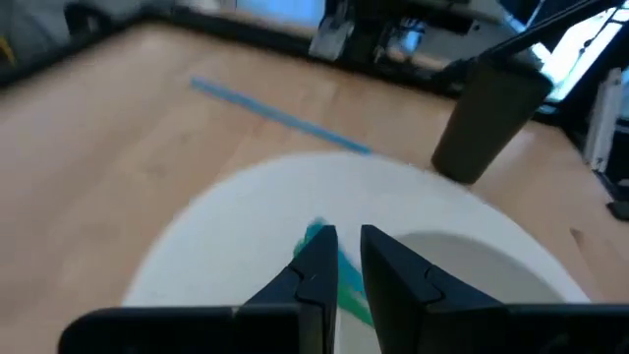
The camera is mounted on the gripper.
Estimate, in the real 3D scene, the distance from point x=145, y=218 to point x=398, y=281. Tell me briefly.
Around 247 millimetres, point to point.
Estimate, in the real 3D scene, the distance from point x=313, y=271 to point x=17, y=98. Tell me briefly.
Around 430 millimetres, point to point.
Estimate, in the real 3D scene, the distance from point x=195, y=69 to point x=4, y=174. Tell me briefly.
Around 256 millimetres, point to point.
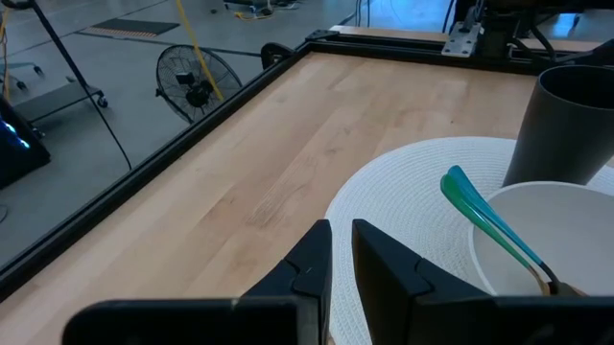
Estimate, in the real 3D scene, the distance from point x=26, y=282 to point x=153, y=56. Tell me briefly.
Around 3562 millimetres, point to point.
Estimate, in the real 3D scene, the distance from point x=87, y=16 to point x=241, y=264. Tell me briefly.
Around 5786 millimetres, point to point.
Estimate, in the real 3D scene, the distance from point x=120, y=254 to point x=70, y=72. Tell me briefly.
Around 3662 millimetres, point to point.
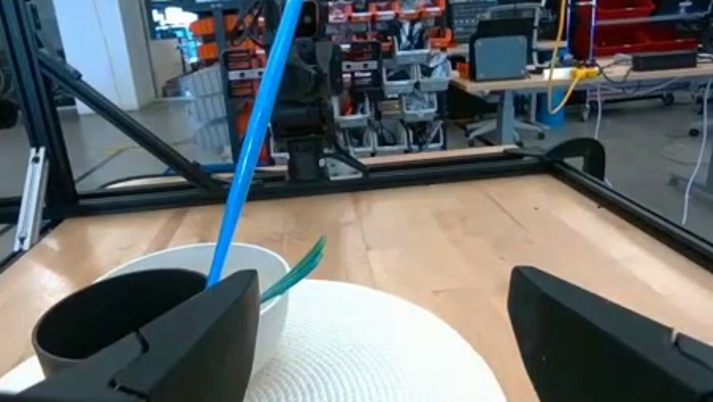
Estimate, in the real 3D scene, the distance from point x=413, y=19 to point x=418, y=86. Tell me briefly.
Around 273 millimetres, point to point.
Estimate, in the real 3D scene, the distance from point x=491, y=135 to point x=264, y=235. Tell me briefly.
Around 3377 millimetres, point to point.
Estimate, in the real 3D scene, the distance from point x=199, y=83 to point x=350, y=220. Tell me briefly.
Around 2309 millimetres, point to point.
